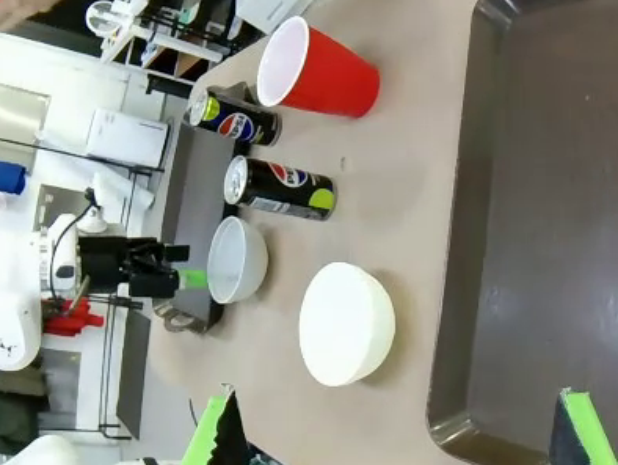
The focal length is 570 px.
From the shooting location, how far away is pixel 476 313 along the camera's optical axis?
0.432 metres

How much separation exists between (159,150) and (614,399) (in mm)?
4701

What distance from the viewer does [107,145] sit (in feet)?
14.760

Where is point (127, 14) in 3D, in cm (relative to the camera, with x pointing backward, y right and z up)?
(-334.9, -118.8, 137.2)

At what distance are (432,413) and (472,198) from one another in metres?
0.174

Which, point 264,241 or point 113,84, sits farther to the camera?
point 113,84

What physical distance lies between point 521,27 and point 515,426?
12.77 inches

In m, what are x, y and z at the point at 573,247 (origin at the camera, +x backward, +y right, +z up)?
(-0.366, 0.183, -0.010)

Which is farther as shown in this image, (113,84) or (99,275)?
(113,84)

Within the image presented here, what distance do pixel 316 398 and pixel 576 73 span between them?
42.1 centimetres

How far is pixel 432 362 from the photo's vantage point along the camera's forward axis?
0.428 meters

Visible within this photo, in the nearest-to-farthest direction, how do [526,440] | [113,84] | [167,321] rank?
[526,440]
[167,321]
[113,84]

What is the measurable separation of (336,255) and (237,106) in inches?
10.19

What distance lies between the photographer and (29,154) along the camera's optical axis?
422.8cm

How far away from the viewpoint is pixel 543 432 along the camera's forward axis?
0.361 meters

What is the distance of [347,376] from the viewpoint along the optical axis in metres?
0.482

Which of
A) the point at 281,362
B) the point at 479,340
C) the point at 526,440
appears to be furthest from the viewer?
the point at 281,362

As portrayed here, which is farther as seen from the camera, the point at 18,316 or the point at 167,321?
the point at 167,321

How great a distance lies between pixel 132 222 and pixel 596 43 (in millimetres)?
4652

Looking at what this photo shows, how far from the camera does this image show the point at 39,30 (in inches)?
166.65

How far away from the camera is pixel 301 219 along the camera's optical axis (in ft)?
2.256

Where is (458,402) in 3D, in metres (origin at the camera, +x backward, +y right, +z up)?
(-0.426, 0.116, -0.135)

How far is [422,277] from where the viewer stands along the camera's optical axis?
49.4cm
